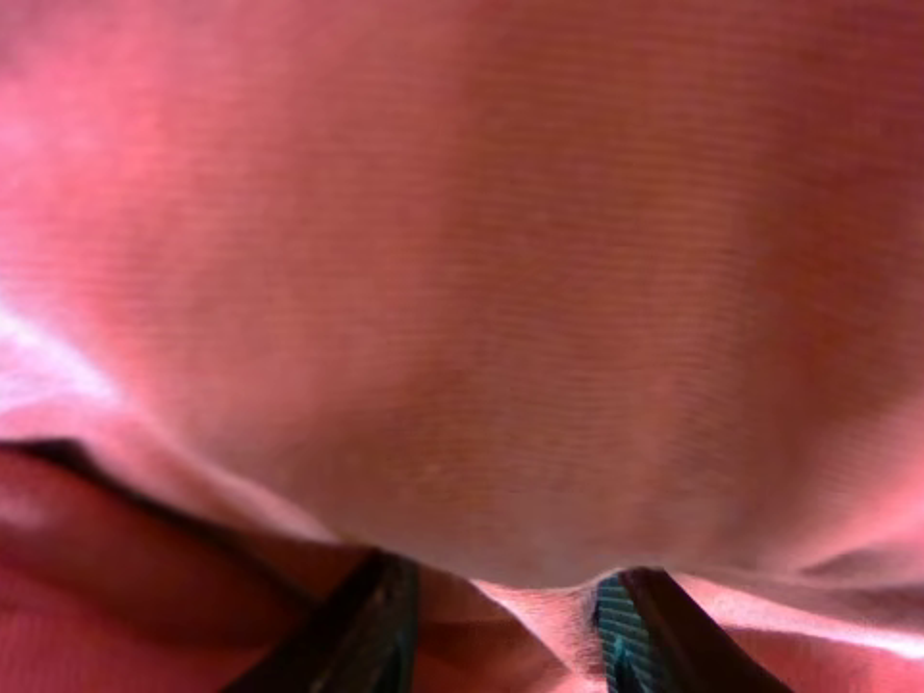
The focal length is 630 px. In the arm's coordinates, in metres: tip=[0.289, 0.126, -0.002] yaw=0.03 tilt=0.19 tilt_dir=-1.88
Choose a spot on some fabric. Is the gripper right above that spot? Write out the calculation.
Fabric: at (541, 291)
Spot straight below the gripper: (503, 573)
Error right in the image ~ 0.003 m
Error up in the image ~ 0.049 m
Image right, in the arm's axes = (cos(yaw), sin(yaw)) = (cos(0.03), sin(0.03)) = (1.000, 0.030)
Image up, in the arm's axes = (-sin(yaw), cos(yaw)) = (-0.030, 1.000)
Move = error right * image right + error up * image up = 0.003 * (1.000, 0.030) + 0.049 * (-0.030, 1.000) = (0.002, 0.049) m
Goal = tip + move = (0.289, 0.126) + (0.002, 0.049) = (0.291, 0.175) m
Distance to move = sqrt(0.002**2 + 0.049**2) = 0.049 m
Lined up (within 0.02 m)? 0.049 >= 0.02, so no
